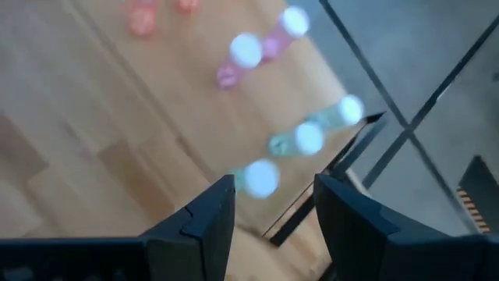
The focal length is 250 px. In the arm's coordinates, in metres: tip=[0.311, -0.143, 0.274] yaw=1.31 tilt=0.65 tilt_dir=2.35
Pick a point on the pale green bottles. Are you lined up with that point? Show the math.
Pale green bottles: at (257, 179)
Going straight down, the gripper lands at: (191, 187)
Gap right in the image ≈ 0.023 m
Gap up in the image ≈ 0.005 m
Image right, in the arm's axes = (cos(yaw), sin(yaw)) = (cos(1.31), sin(1.31)) = (0.258, 0.966)
Image up, in the arm's axes = (-sin(yaw), cos(yaw)) = (-0.966, 0.258)
Move = gap right * image right + gap up * image up = 0.023 * (0.258, 0.966) + 0.005 * (-0.966, 0.258) = (0.001, 0.024) m
New position = tip + move = (0.311, -0.143) + (0.001, 0.024) = (0.312, -0.119) m
Distance to move = sqrt(0.001^2 + 0.024^2) = 0.024 m
Lined up (within 0.02 m)? 0.024 >= 0.02, so no
